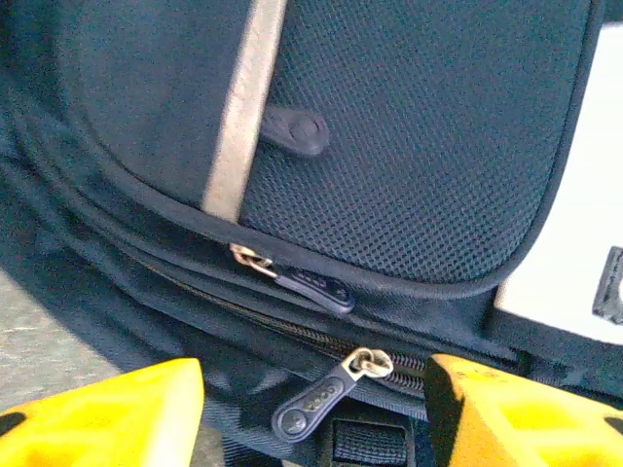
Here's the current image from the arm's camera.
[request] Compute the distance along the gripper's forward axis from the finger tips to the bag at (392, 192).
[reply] around 42 millimetres
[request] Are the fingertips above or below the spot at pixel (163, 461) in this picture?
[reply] above
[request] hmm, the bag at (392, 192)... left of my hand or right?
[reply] right
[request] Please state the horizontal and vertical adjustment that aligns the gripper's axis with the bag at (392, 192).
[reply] right by 24 millimetres and up by 33 millimetres
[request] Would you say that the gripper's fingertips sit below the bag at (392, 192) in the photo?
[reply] yes
